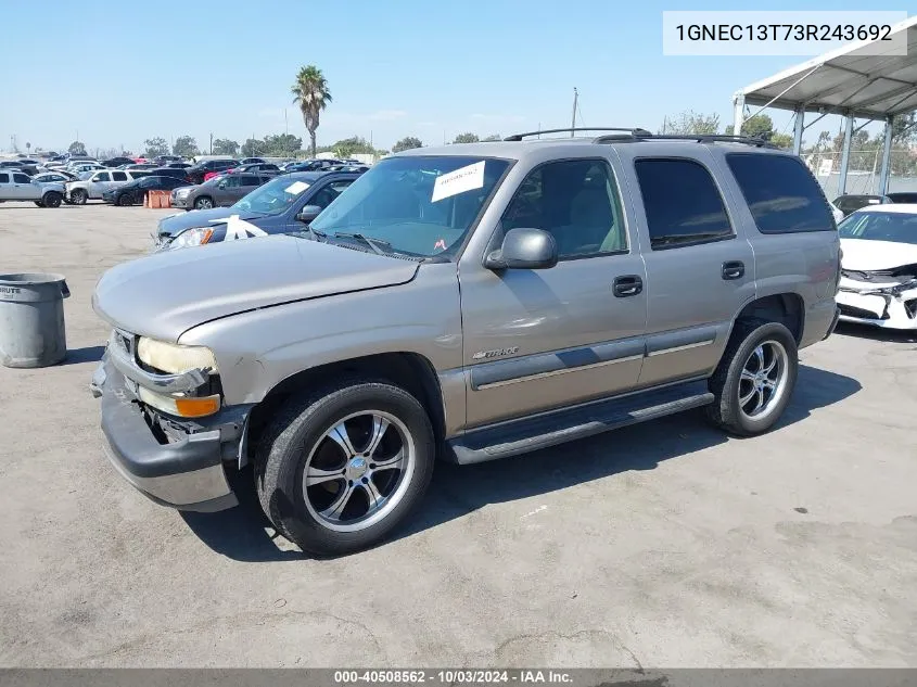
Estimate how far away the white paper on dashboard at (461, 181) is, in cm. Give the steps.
Opposite edges: (431, 202), (485, 161)
Real size ≈ 37.4 cm
Size in pixels = √((485 - 431)² + (202 - 161)²) = 68 px
Focal length ≈ 730 px
Distance = focal length · real size / size in pixels = 730 · 37.4 / 68 = 401.5 cm
